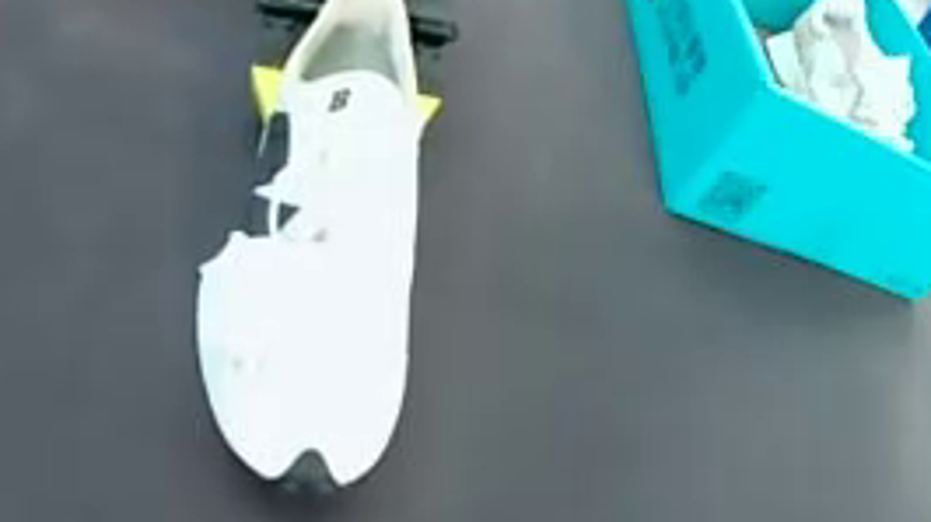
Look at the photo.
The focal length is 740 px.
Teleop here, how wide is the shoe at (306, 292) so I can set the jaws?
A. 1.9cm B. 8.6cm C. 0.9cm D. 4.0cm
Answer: B
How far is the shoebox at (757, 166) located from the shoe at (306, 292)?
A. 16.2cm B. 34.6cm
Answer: B
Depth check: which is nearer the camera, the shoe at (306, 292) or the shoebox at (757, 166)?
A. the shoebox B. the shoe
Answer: B
